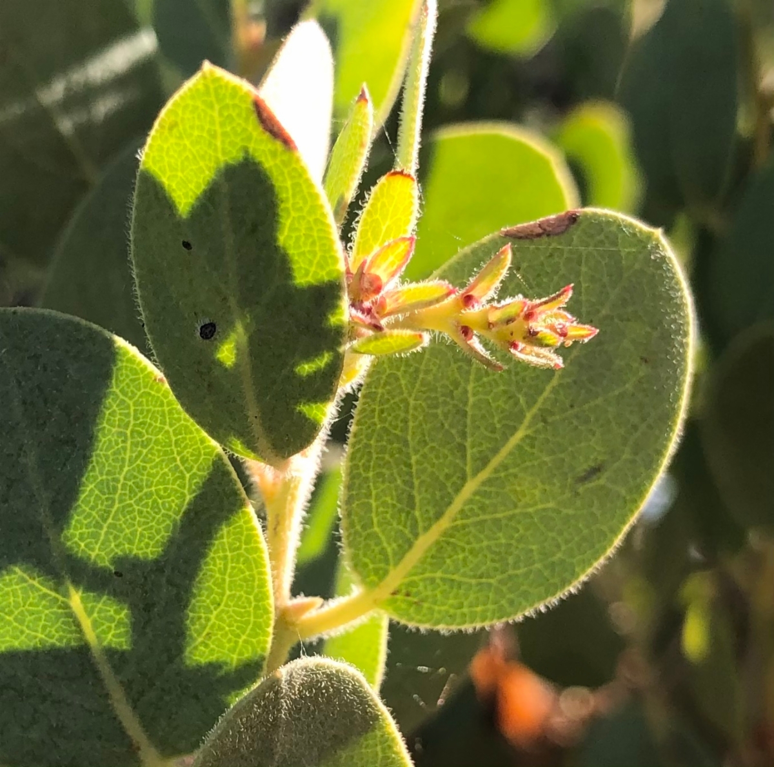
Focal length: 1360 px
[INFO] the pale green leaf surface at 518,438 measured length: 4.0 cm.
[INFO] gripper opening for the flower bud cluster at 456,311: 0.8 cm.
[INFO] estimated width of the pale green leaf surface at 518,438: 2.4 cm.
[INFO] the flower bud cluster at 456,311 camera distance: 10.4 cm.
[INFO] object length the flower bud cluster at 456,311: 1.9 cm.
